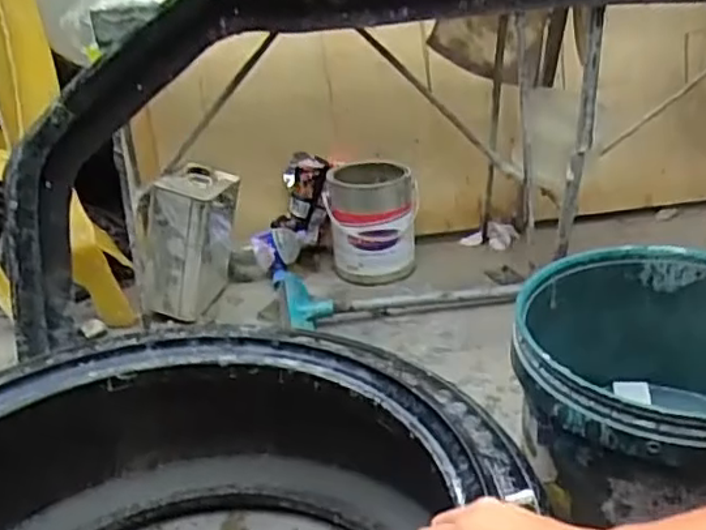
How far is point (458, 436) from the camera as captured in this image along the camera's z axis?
26.50 inches

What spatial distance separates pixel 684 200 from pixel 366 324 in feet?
2.85

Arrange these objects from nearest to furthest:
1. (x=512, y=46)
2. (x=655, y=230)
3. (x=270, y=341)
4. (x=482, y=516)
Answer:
1. (x=482, y=516)
2. (x=270, y=341)
3. (x=512, y=46)
4. (x=655, y=230)

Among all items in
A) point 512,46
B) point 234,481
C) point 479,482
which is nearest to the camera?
point 479,482

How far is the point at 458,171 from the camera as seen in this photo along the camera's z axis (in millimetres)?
1538

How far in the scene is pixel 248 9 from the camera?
1140 millimetres

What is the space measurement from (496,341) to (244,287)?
530 millimetres

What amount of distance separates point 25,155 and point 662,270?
889 millimetres

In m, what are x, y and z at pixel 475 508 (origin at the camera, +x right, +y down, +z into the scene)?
(0.076, 0.151, 0.445)

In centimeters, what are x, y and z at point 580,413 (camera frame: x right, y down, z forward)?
(19.3, 12.6, 61.1)

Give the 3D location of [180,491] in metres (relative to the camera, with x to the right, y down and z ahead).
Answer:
(-0.219, 0.289, 0.938)

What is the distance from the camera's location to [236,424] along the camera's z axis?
92.8 centimetres

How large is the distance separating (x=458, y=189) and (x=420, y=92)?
0.29 m

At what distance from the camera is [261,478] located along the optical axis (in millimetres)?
952

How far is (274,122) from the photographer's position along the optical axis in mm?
1453

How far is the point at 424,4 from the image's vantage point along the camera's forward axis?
1137mm

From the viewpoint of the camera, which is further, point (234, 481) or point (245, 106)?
point (245, 106)

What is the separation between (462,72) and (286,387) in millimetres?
840

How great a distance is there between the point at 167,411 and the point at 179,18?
58.2 cm

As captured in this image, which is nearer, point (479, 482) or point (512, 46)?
point (479, 482)

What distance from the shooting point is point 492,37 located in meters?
1.36

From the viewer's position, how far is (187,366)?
2.722 feet

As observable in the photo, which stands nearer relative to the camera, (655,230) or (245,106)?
(245,106)
